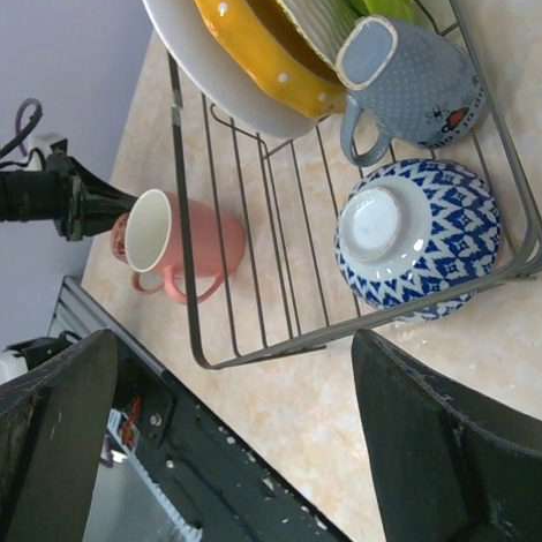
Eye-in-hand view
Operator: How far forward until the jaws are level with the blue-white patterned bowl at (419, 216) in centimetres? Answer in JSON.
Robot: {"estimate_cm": 13.8}
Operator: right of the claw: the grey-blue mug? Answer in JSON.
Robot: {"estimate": true}
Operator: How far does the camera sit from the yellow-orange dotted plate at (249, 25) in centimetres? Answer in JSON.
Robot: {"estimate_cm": 31.5}
